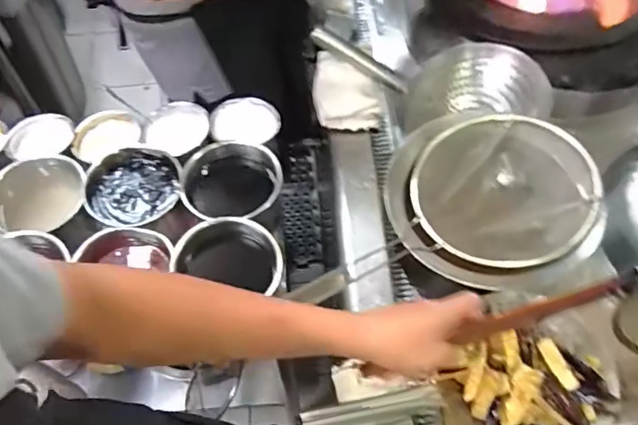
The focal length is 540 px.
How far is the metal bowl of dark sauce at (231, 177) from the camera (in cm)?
88.6
